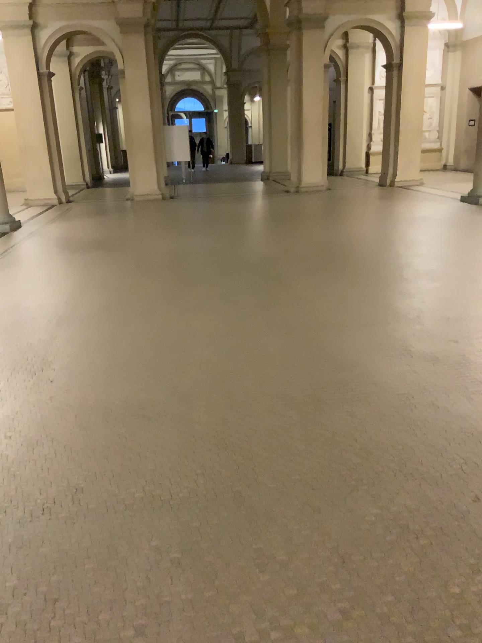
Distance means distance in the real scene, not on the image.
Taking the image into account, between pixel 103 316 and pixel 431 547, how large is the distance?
3.46 m

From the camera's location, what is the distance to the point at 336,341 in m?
3.99

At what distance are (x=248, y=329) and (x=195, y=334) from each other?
43 centimetres

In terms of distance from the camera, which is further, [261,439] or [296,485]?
[261,439]

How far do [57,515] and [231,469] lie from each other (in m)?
0.78

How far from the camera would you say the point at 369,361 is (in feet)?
11.9

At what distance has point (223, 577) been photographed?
1904 mm

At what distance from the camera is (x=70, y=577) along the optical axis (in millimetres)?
1933

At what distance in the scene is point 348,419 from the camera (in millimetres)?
2912

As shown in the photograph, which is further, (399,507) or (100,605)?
(399,507)

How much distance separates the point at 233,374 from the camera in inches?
139

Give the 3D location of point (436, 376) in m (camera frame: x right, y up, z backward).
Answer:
(1.24, -0.39, -3.36)

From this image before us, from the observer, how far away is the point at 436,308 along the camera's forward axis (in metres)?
4.57

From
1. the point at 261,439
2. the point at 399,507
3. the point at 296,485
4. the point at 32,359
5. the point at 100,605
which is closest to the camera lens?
the point at 100,605

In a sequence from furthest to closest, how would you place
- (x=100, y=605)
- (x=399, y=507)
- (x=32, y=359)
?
(x=32, y=359) > (x=399, y=507) > (x=100, y=605)

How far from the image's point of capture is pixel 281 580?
1.88 meters

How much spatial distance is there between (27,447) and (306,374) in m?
1.72

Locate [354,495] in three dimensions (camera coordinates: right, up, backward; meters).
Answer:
(0.49, -0.78, -2.31)

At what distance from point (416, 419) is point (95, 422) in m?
1.77

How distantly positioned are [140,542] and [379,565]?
0.91m

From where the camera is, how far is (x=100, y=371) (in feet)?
12.0

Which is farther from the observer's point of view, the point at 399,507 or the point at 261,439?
the point at 261,439

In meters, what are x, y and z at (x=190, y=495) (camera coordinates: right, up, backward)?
(-0.22, -0.80, -2.35)
